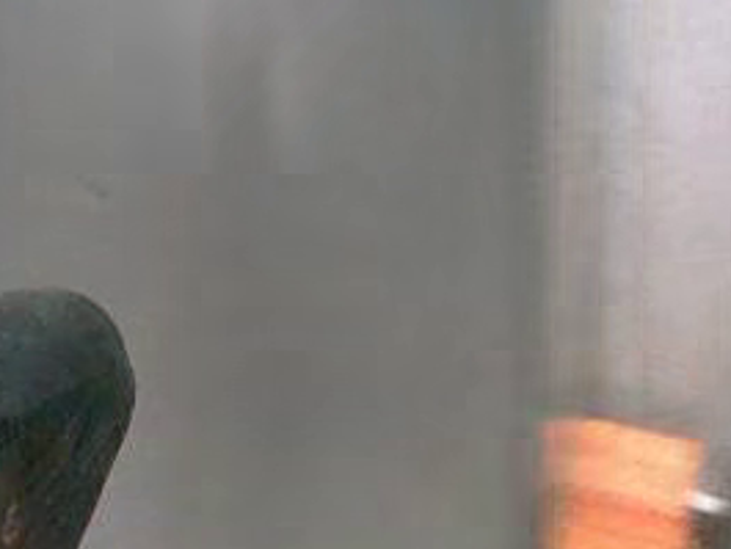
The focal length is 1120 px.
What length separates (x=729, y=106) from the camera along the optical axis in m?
0.861

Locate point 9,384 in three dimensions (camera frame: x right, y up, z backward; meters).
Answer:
(-0.025, -0.008, -0.078)

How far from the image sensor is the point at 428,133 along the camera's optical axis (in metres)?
0.432

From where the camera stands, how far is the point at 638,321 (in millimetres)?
970

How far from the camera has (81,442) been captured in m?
0.090

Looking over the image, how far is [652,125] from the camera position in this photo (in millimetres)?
886

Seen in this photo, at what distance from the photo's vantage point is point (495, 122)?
1.388ft

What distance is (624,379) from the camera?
3.291 feet

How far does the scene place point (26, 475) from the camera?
0.253 feet

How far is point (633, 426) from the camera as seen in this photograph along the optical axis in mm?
1024
